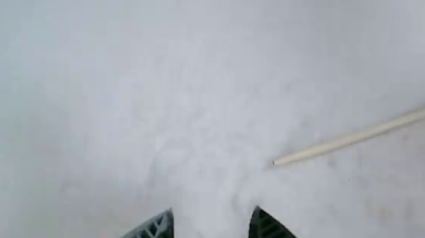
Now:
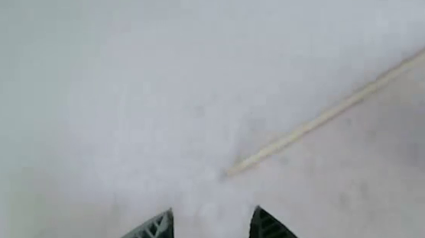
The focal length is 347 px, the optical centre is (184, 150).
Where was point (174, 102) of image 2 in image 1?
[227, 81]
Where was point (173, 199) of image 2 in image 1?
[210, 180]
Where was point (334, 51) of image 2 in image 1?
[402, 63]
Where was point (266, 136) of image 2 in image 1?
[317, 136]
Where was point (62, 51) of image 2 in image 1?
[117, 2]
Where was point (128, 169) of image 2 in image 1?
[168, 140]
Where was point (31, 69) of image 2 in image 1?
[81, 14]
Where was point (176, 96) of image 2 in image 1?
[231, 75]
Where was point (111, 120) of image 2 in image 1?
[158, 86]
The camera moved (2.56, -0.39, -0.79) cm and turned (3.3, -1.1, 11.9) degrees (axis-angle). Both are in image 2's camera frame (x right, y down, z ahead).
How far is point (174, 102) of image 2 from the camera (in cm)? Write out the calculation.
Same point in image 1: (227, 81)
Lens distortion: small
With the camera's turn undone = (227, 81) rotated by (-3.3, 1.1, -11.9) degrees = (220, 93)
Parallax in x = 220 − 174 = 46 px
Pixels from centre = 220 − 184 = 36 px
Depth = (focal length × move right − pixels from centre × move ahead) ÷ parallax = (347 × 2.56 − 36 × (-0.79)) ÷ 46 = (888.32 − (-28.44)) ÷ 46 = 916.76 ÷ 46 = 19.9 cm
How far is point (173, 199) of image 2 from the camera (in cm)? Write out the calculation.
Same point in image 1: (210, 180)
Lens distortion: small
With the camera's turn undone = (210, 180) rotated by (-3.3, 1.1, -11.9) degrees = (225, 193)
Parallax in x = 225 − 173 = 52 px
Pixels from centre = 225 − 184 = 41 px
Depth = (focal length × move right − pixels from centre × move ahead) ÷ parallax = (347 × 2.56 − 41 × (-0.79)) ÷ 52 = (888.32 − (-32.39)) ÷ 52 = 920.71 ÷ 52 = 17.7 cm
